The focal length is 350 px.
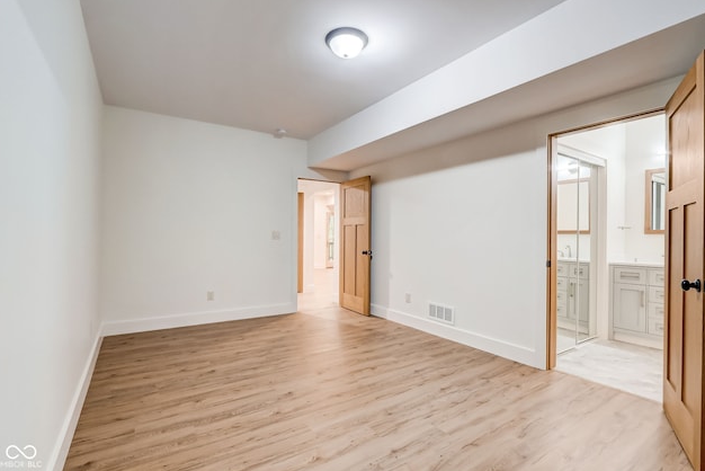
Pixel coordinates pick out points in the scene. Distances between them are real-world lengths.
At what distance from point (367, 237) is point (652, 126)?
3.81m

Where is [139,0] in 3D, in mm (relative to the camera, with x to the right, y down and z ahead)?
(-1357, -1493, 2207)

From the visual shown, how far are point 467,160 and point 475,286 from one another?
1.39 metres

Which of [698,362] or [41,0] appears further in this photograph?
[698,362]

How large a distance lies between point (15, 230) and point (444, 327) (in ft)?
12.6

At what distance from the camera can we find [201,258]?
4.62 meters

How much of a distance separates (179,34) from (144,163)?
2.20m

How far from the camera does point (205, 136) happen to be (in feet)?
15.3

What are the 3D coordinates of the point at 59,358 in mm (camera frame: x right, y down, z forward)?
(-1500, 630, 1769)

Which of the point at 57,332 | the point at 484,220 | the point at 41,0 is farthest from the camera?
the point at 484,220

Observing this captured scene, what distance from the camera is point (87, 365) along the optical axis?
2762 millimetres

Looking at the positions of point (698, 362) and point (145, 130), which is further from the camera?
point (145, 130)

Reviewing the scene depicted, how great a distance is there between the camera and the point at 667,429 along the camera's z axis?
2.17 m

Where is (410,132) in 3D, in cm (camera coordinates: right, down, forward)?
(60, -107, 361)

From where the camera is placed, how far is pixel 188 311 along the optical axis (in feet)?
14.9

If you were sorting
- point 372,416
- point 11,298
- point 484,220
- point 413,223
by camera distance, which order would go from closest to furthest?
point 11,298
point 372,416
point 484,220
point 413,223

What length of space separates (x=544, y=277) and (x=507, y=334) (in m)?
0.69

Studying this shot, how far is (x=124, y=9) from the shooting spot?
2292 millimetres

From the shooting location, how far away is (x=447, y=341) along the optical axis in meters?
3.94

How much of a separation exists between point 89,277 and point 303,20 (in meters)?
2.79

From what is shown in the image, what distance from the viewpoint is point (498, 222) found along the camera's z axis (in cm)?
354

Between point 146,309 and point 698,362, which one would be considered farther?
point 146,309

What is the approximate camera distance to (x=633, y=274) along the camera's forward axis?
404cm
